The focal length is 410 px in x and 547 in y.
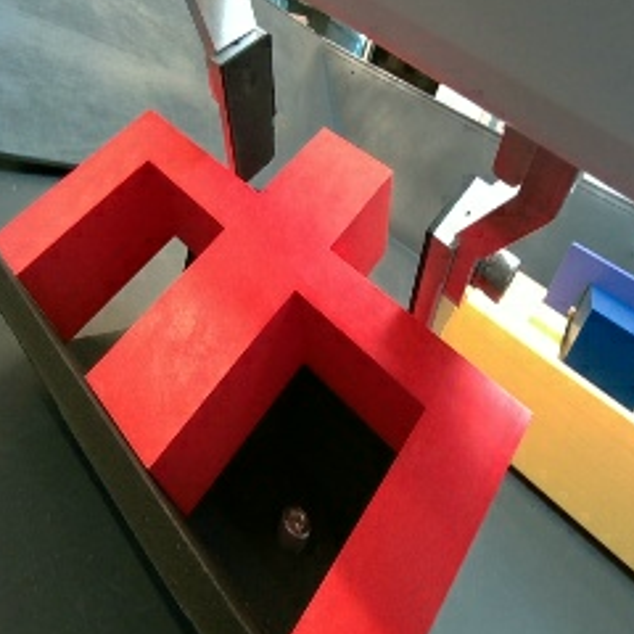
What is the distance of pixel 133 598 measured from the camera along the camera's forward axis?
106mm

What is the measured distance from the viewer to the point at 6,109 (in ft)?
0.799

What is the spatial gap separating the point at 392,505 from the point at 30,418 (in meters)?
0.118

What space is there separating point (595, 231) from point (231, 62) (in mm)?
474

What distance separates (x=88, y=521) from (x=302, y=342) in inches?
2.91

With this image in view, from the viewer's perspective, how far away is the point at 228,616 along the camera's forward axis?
0.236 ft

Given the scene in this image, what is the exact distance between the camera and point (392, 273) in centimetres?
44.9

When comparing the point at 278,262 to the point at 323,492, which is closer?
the point at 278,262

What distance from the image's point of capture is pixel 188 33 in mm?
391

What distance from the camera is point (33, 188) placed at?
245 millimetres

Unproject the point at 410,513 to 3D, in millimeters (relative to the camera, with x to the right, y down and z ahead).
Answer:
(20, 32, 89)

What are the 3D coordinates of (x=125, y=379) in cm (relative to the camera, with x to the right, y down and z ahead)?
(-5.1, 1.2, 10.8)

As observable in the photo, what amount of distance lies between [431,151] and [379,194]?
0.450 m

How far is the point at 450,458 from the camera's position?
94 millimetres

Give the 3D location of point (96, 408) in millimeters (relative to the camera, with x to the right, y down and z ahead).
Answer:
(-50, 16, 92)

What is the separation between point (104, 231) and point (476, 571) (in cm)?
17.7

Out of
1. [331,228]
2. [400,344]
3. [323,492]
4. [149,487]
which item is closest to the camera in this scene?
[149,487]

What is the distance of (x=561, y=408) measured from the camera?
223 millimetres

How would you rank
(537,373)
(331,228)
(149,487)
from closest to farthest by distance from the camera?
1. (149,487)
2. (331,228)
3. (537,373)

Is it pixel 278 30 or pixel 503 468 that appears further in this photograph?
pixel 278 30

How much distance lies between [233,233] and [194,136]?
10.80 inches

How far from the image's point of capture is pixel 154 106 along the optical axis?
1.109ft

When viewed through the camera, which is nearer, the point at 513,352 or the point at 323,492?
the point at 323,492
